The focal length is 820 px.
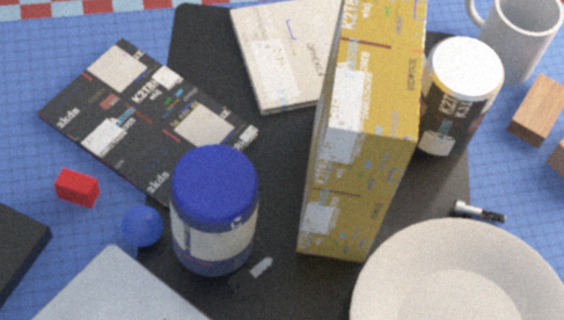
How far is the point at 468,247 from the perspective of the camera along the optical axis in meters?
0.777

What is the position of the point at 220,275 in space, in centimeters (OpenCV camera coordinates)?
(-5.5, 10.4, 74.9)

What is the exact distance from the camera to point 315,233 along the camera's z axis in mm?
733

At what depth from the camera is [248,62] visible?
86.3cm

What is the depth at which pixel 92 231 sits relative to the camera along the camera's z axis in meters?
0.767

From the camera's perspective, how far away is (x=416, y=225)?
773mm

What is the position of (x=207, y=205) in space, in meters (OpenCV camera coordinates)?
(-0.058, 0.036, 0.652)

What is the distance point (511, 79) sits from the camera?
34.69 inches

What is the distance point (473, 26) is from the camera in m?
0.931

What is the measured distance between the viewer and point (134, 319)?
2.352 ft

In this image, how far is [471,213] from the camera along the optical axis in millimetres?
798

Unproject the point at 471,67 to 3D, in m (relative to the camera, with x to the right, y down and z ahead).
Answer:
(0.178, -0.086, 0.761)

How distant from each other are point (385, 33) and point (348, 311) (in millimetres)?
266
